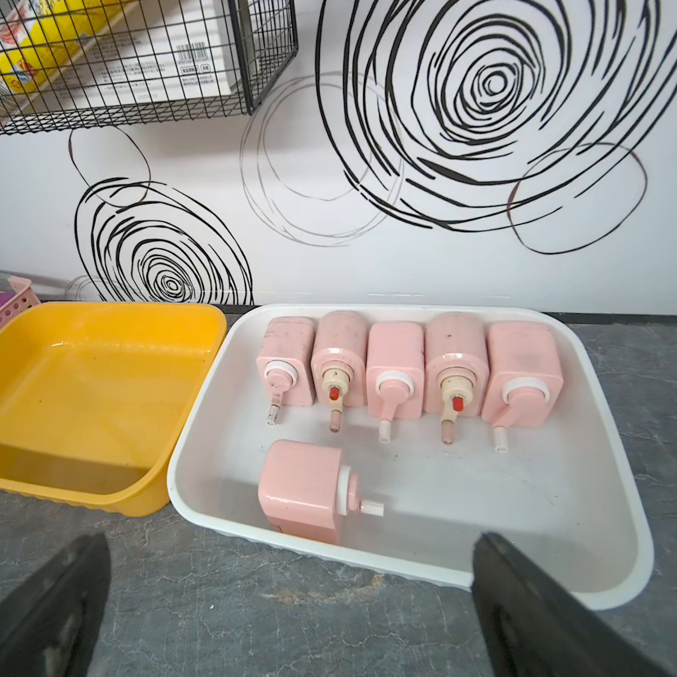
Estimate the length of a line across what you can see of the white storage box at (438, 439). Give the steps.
True size ~ 35.3 cm
Opposite edges: (196, 401), (629, 470)
Apparent size = sqrt((629 - 196)**2 + (470 - 401)**2) = 438 px
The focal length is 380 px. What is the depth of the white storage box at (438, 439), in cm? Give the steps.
Depth = focal length * true size / apparent size = 380 * 35.3 / 438 = 30.6 cm
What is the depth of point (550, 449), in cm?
34.8
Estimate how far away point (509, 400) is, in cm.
33.0
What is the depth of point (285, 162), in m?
0.468
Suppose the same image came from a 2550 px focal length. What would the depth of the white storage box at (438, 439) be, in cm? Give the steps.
Depth = focal length * true size / apparent size = 2550 * 35.3 / 438 = 205.5 cm
